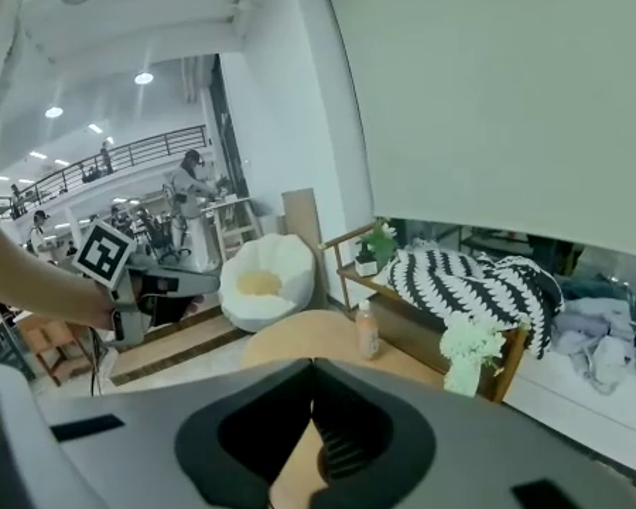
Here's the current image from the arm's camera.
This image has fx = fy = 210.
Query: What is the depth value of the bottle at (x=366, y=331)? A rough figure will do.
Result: 61 cm
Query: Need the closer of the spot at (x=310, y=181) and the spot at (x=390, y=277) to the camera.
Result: The spot at (x=390, y=277)
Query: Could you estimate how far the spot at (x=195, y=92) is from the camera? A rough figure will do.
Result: 308 cm
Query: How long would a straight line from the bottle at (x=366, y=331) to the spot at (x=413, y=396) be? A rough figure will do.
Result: 58 cm
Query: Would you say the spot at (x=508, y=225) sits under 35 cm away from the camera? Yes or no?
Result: No
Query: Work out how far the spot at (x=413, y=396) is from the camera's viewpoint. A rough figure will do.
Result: 7 cm
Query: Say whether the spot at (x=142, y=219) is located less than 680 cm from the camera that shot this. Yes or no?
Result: Yes
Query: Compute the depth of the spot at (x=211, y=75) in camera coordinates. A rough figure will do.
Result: 308 cm
